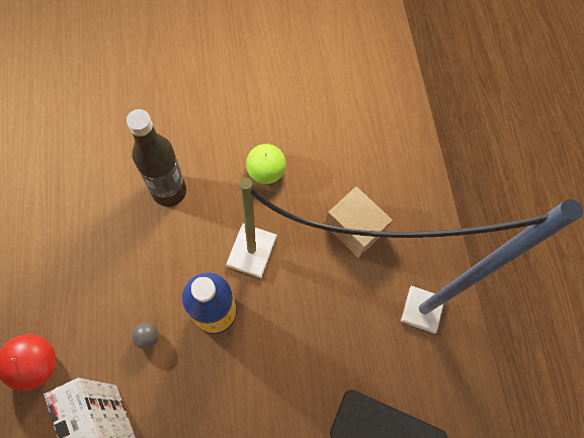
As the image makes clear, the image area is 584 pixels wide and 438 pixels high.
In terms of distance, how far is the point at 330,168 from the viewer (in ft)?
3.06

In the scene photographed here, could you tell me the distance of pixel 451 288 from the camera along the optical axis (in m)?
0.69

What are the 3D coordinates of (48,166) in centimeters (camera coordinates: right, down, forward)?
(-42.2, -9.1, 91.0)

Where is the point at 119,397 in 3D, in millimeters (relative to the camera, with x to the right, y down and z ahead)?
(-257, 266, 780)

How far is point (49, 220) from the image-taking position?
876 millimetres

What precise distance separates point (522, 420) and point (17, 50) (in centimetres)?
162.1

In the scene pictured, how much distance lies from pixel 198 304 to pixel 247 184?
0.19m

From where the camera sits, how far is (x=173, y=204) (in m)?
0.89

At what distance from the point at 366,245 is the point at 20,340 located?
526mm

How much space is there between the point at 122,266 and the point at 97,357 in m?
0.15

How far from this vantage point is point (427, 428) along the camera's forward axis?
783 mm

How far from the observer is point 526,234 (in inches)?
19.52

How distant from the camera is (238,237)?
0.86 m

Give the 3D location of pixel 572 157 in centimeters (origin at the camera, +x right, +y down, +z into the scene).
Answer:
(97.8, -21.4, 190.8)

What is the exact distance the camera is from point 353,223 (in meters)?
0.83

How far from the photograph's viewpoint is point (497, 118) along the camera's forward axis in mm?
1949
